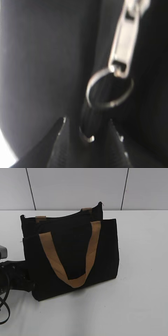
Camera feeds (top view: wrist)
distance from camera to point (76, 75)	11.3 centimetres
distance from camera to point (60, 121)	10.9 centimetres
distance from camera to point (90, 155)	11.5 centimetres
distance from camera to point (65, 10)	10.6 centimetres
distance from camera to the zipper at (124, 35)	8.0 centimetres
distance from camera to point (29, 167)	6.9 centimetres
